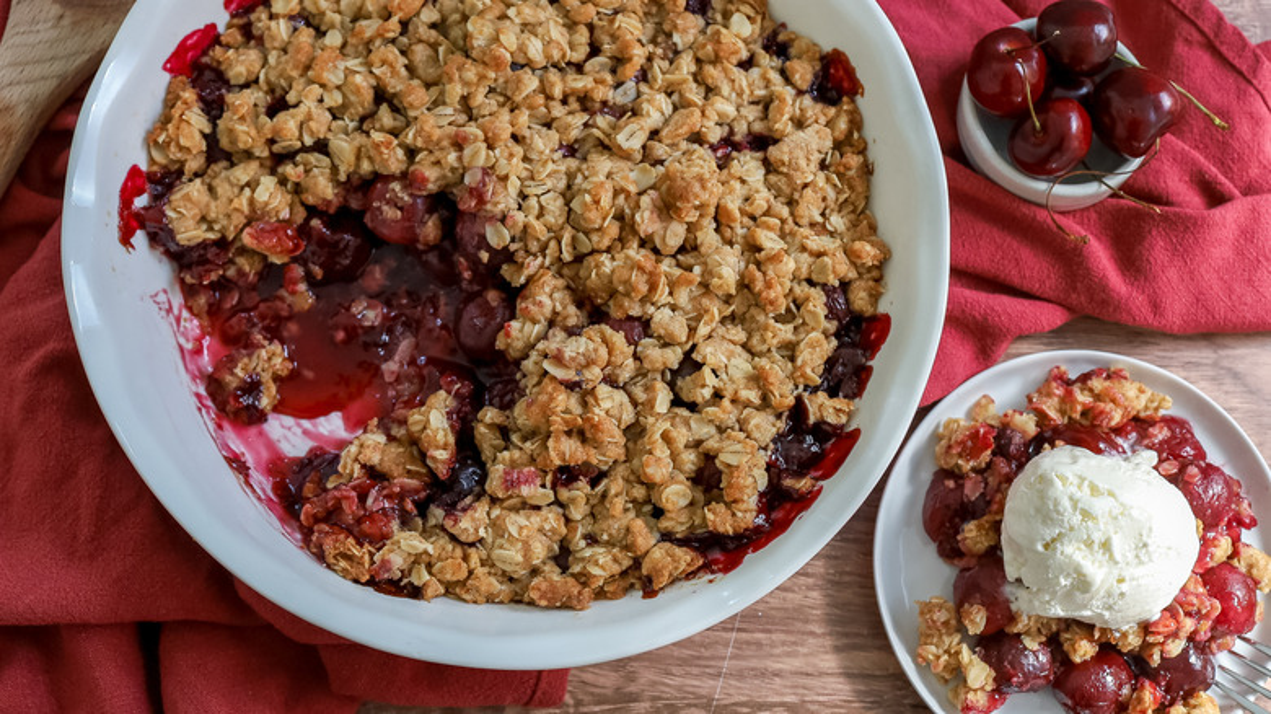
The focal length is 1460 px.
How long is the dark cherry piece at pixel column 945, row 514 in reality, in centimeters? -> 2.6 cm
the scoop of vanilla ice cream, width
[centimeters] -> 5.4 cm
Can I get the width of the whole red cherry at pixel column 1006, row 72, in centimeters? -> 2.5 cm
depth of the dark cherry piece at pixel column 945, row 514
[centimeters] -> 42.1 cm
What's the distance from my viewpoint to the scoop of vanilla ice cream, in centimeters? -> 39.9 cm
